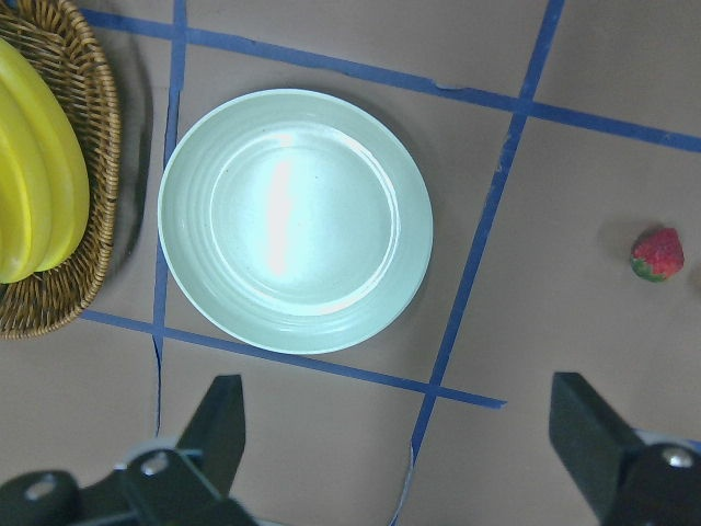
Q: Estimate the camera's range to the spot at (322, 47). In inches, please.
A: Around 13.5 inches.
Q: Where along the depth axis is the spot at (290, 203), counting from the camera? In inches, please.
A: I'd say 14.9 inches.
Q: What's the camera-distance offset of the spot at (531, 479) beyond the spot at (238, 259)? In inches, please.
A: My estimate is 2.6 inches.
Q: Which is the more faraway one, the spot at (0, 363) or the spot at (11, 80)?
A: The spot at (0, 363), I'd say.
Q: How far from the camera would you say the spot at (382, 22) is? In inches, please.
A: It's roughly 13.2 inches from the lens.
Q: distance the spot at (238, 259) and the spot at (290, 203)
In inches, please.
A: About 2.5 inches, straight-line.
